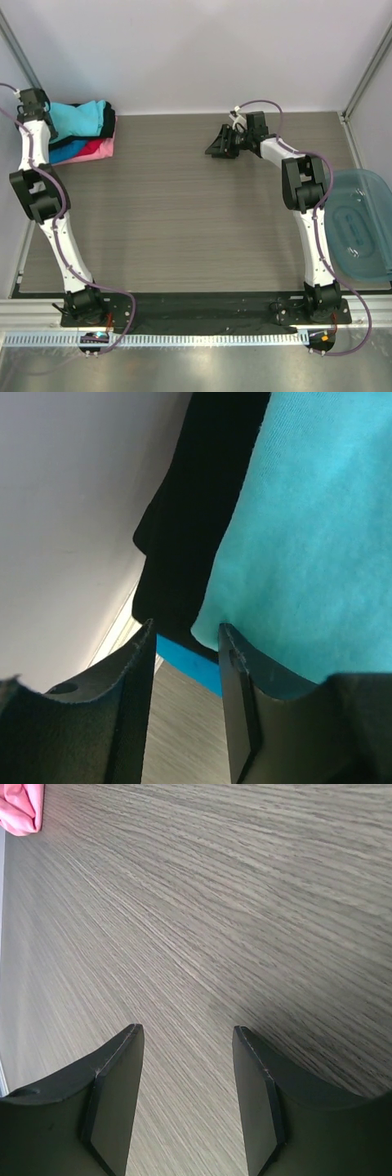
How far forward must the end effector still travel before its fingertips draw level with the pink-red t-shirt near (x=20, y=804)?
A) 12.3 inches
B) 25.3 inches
A
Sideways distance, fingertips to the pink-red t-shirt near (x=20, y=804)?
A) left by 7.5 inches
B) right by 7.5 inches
A
